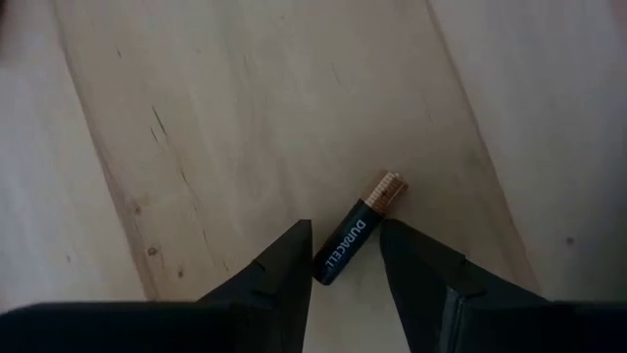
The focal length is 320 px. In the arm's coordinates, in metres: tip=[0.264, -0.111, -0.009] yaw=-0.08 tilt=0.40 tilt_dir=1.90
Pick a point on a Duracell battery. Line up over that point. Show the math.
Duracell battery: at (362, 220)
Where the gripper would land: (344, 234)
Gap right in the picture ≈ 0.006 m
Gap up in the picture ≈ 0.007 m
Picture right, in the arm's axes = (cos(yaw), sin(yaw)) = (cos(-0.08), sin(-0.08)) = (0.997, -0.080)
Picture up, in the arm's axes = (-sin(yaw), cos(yaw)) = (0.080, 0.997)
Move = gap right · picture right + gap up · picture up = 0.006 · (0.997, -0.080) + 0.007 · (0.080, 0.997) = (0.007, 0.006) m
Target = tip + move = (0.264, -0.111) + (0.007, 0.006) = (0.271, -0.105) m
Distance to move = √(0.007² + 0.006²) = 0.009 m
Lined up before the move (within 0.02 m)? 0.009 < 0.02, so yes
